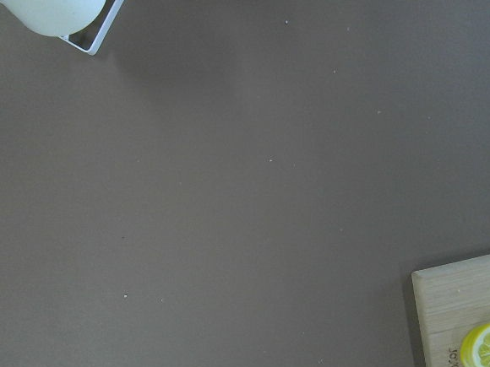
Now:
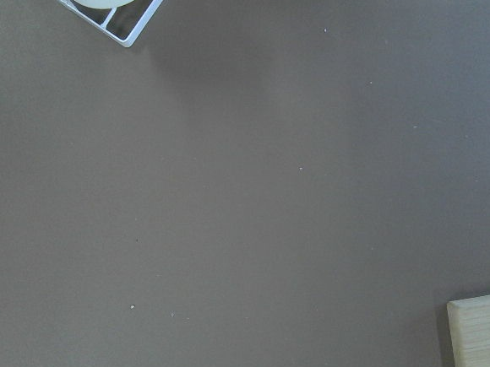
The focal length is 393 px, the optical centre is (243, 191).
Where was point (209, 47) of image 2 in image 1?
[172, 48]
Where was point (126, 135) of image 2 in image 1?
[101, 142]
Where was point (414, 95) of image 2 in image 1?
[376, 81]
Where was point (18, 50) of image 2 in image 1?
out of view
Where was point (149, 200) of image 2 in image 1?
[130, 201]
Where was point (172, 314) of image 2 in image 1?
[163, 301]
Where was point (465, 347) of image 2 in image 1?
[427, 311]
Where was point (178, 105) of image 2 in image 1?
[148, 109]
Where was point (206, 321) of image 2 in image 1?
[194, 304]
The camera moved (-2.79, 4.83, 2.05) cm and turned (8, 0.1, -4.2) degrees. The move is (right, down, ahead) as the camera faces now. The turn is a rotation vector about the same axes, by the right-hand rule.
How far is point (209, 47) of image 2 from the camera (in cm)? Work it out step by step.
Same point in image 1: (172, 48)
Lens distortion: small
Without the rotation = (172, 48) rotated by (-8, -0.1, 4.2) degrees = (182, 103)
Parallax in y = 103 − 47 = 56 px
Pixels from centre = 103 − 191 = -88 px
Depth = (focal length × move down − pixels from centre × move ahead) ÷ parallax = (393 × 4.83 − (-88) × 2.05) ÷ 56 = (1898.19 − (-180.4)) ÷ 56 = 2078.59 ÷ 56 = 37.1 cm
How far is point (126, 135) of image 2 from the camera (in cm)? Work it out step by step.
Same point in image 1: (101, 142)
Lens distortion: small
Without the rotation = (101, 142) rotated by (-8, -0.1, 4.2) degrees = (103, 187)
Parallax in y = 187 − 135 = 52 px
Pixels from centre = 187 − 191 = -4 px
Depth = (focal length × move down − pixels from centre × move ahead) ÷ parallax = (393 × 4.83 − (-4) × 2.05) ÷ 52 = (1898.19 − (-8.2)) ÷ 52 = 1906.39 ÷ 52 = 36.7 cm
